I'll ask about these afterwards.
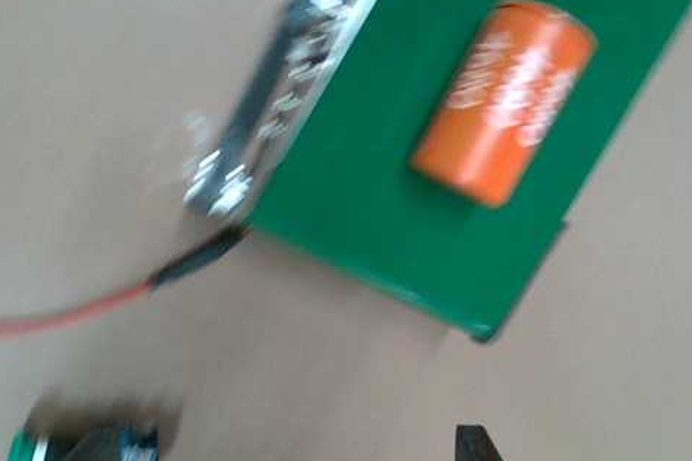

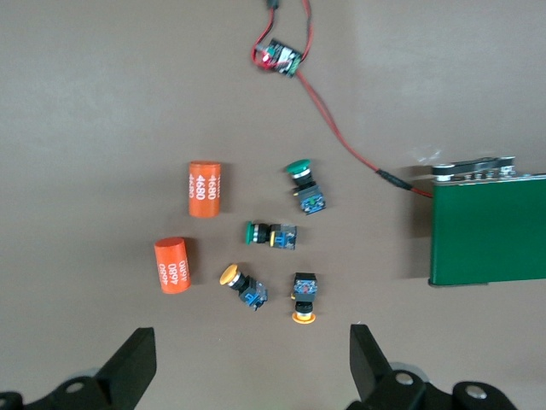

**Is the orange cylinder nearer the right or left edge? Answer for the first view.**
right

